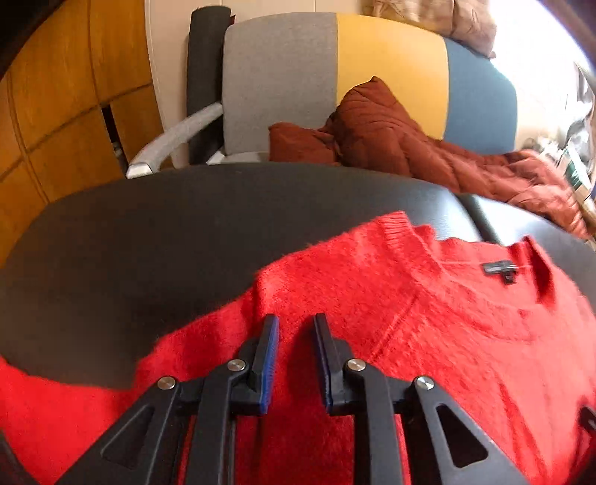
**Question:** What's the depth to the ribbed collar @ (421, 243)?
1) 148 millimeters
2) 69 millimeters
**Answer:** 1

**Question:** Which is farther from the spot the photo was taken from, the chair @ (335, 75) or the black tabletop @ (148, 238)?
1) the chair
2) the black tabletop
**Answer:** 1

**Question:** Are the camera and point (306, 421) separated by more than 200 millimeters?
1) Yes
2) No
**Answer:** 2

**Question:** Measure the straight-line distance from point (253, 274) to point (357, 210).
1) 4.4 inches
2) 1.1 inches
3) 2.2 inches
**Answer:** 1

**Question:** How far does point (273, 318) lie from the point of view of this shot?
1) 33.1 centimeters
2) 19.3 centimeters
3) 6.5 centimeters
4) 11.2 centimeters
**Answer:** 4

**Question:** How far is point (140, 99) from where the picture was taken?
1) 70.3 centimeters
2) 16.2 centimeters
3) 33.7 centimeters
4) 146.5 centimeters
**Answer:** 1

